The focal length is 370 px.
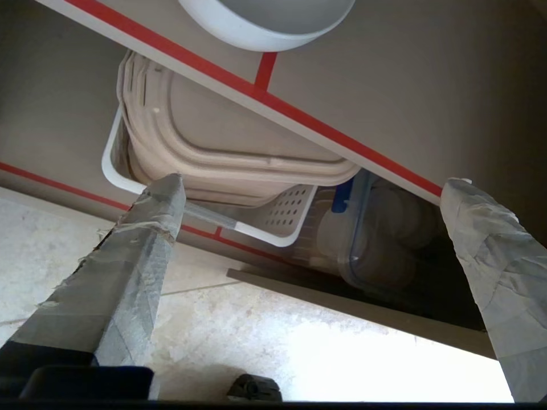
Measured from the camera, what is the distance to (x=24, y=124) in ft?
1.775

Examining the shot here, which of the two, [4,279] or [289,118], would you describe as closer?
[289,118]

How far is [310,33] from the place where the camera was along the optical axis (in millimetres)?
194

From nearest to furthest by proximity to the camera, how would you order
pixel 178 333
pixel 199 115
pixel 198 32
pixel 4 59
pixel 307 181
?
pixel 198 32, pixel 199 115, pixel 307 181, pixel 4 59, pixel 178 333

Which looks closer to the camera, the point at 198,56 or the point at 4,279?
the point at 198,56

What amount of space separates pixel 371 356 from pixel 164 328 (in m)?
0.510

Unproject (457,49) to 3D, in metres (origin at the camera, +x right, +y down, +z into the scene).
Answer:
(0.173, -0.146, 0.343)

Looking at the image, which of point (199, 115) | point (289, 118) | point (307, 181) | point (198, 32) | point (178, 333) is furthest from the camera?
point (178, 333)

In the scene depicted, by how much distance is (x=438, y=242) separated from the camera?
2.040ft

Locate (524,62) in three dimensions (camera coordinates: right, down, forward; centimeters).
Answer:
(27.4, -15.5, 39.5)

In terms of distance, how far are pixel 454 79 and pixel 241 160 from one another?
0.693 ft

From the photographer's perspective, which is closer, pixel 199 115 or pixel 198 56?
pixel 198 56

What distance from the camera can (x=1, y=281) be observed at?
0.578 m

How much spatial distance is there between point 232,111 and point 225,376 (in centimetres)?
57.7

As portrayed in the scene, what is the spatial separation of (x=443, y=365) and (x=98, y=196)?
97.5 cm

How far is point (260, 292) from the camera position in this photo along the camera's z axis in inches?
30.65

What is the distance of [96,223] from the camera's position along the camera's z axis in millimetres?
547

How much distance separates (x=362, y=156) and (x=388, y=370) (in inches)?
31.62

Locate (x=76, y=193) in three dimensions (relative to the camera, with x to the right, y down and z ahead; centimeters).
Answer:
(-29.9, -1.8, 56.9)

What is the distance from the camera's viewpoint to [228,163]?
0.340 m

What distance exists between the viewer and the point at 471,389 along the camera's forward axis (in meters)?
1.055

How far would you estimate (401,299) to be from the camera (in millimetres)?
583

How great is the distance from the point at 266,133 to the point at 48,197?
39.1 cm
